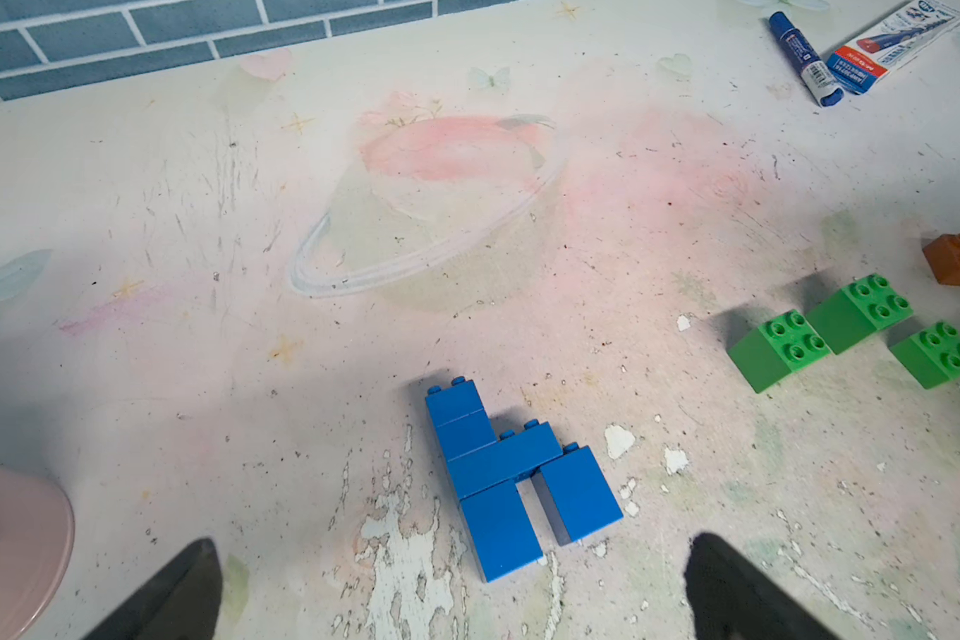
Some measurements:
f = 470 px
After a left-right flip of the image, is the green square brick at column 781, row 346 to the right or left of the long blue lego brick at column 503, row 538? Left.
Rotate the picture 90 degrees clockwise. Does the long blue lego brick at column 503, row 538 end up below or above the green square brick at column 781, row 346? Above.
